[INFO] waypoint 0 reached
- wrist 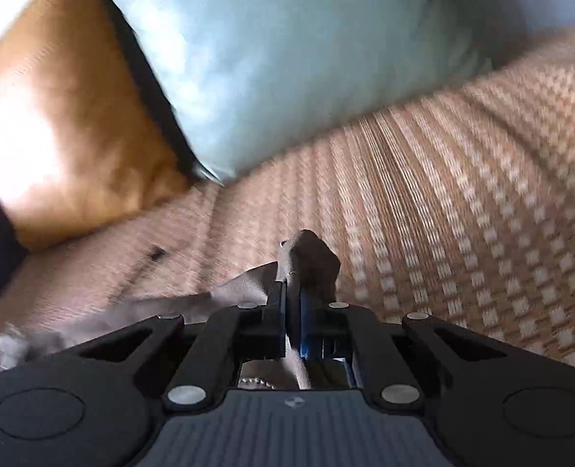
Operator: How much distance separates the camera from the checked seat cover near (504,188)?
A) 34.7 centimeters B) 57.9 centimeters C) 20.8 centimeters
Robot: C
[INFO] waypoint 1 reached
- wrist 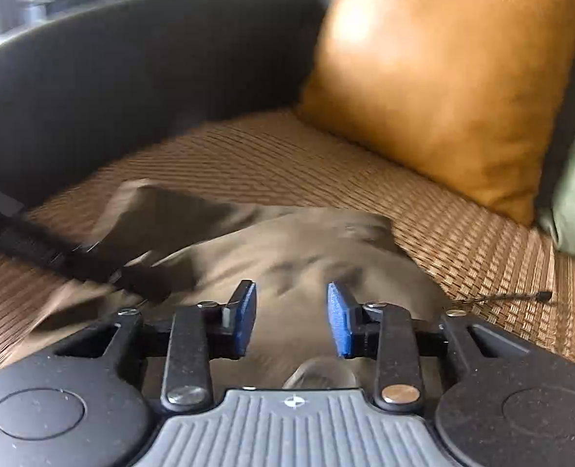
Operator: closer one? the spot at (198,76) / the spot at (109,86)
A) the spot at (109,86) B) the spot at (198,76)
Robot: A
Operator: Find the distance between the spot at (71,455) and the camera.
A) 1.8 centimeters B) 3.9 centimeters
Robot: B
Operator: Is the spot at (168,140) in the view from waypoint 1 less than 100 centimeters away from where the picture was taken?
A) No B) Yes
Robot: B
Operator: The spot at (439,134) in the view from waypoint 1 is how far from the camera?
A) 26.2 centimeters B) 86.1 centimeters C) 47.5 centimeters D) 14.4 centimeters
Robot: C
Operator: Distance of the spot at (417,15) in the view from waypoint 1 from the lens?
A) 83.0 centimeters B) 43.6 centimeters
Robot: B
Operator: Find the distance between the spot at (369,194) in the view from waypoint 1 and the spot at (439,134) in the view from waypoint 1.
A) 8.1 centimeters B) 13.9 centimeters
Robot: B
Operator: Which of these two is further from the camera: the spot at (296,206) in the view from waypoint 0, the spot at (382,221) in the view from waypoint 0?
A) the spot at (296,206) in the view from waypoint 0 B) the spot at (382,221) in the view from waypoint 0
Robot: A
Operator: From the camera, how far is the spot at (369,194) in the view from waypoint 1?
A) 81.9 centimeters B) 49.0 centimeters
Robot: B
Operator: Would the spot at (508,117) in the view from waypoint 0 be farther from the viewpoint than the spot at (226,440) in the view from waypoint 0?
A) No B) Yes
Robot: B
